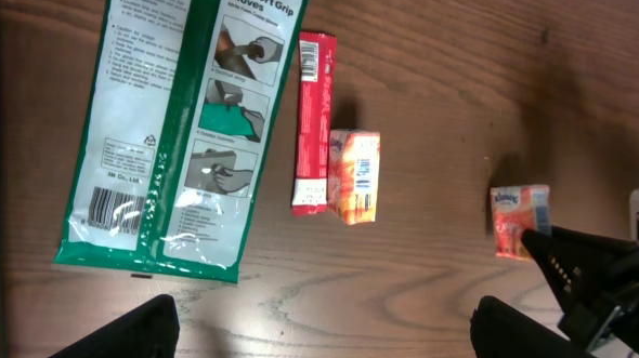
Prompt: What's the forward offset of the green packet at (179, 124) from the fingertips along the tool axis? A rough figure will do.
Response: approx. 0.19 m

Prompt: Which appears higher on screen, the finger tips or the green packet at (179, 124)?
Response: the green packet at (179, 124)

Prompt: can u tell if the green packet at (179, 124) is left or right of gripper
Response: left

